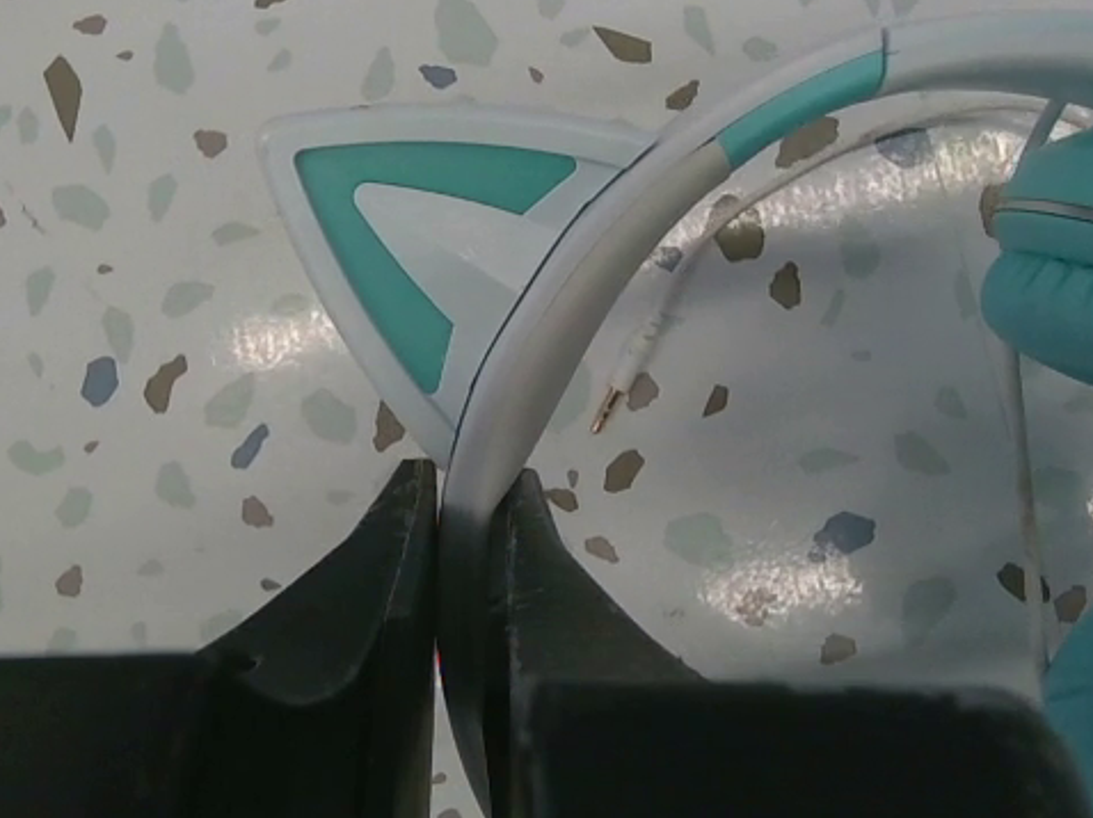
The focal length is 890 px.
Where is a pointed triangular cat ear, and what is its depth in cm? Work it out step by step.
Location: (421, 213)
Edges: (271, 125), (524, 286)
Span in the image = √((524 - 271)² + (286 - 125)²) = 300 px
True span ≈ 3.9 cm
Depth = focal length × true span / span in the image = 890 × 3.9 / 300 = 11.6 cm
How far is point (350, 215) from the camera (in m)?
0.117
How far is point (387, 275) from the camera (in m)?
0.119
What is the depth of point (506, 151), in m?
0.115
